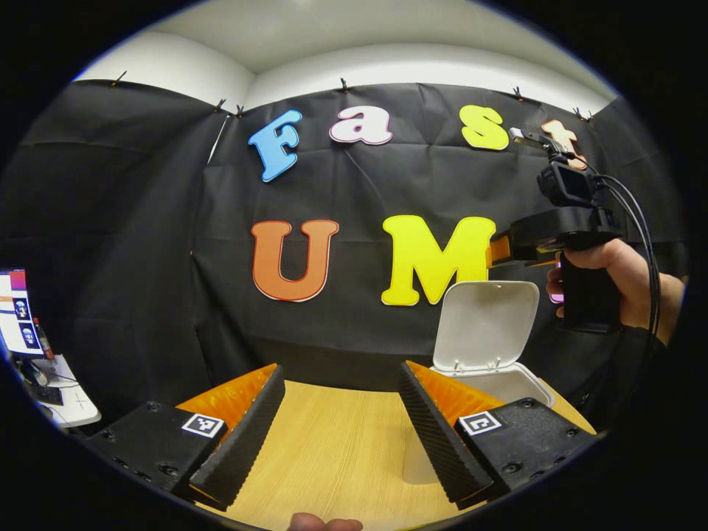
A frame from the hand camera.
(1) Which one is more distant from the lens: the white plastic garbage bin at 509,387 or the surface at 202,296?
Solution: the surface at 202,296
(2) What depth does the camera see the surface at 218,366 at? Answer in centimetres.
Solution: roughly 67 centimetres
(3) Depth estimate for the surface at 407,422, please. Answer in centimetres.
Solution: roughly 49 centimetres
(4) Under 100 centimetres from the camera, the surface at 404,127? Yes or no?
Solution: yes
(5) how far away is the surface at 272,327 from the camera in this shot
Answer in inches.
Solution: roughly 28 inches
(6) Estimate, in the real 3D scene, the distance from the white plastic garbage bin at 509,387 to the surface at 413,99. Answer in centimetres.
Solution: roughly 100 centimetres
